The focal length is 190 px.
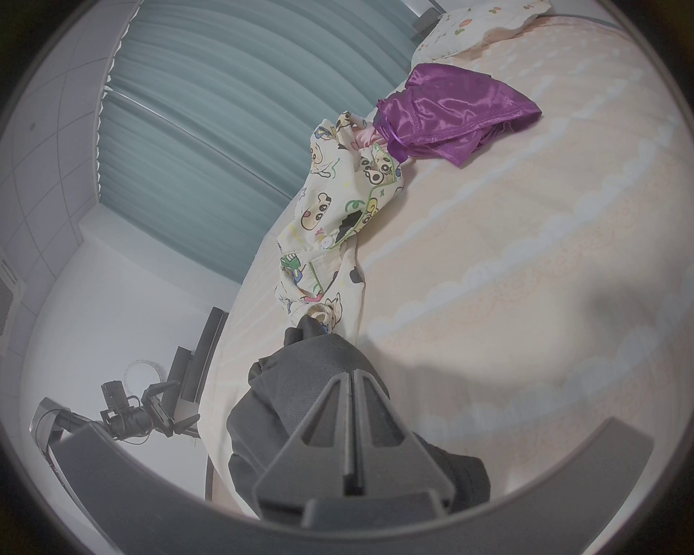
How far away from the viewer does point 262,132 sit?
111.4cm

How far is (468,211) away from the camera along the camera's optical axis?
0.415ft

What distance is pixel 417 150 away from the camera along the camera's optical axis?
0.188 m

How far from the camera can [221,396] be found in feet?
1.429

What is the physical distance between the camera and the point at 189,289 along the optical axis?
1960 millimetres

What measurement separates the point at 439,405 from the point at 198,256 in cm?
284.0

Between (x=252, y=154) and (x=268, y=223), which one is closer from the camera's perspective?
(x=252, y=154)

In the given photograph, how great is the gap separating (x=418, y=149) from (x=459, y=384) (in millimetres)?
232

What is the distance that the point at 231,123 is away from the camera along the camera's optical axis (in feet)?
3.372

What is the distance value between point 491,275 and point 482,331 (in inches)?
1.35

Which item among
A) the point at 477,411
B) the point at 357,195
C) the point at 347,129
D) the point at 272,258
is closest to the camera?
the point at 477,411

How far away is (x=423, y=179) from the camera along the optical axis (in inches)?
7.43

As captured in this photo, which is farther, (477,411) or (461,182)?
(461,182)

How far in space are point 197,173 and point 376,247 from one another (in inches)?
78.39

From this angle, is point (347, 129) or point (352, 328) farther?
point (347, 129)

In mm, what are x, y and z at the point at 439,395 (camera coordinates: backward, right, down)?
(-88, 52, 65)

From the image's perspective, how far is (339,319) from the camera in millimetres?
180

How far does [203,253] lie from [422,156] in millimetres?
2660

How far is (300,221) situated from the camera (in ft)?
0.743

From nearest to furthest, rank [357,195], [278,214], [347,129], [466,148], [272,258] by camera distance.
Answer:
[466,148]
[357,195]
[347,129]
[272,258]
[278,214]

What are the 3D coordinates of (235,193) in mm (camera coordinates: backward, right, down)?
(-1486, -1020, -779)

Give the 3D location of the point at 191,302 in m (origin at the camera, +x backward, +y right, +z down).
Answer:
(-2.027, -2.046, 0.318)

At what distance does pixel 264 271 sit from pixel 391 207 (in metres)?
0.575
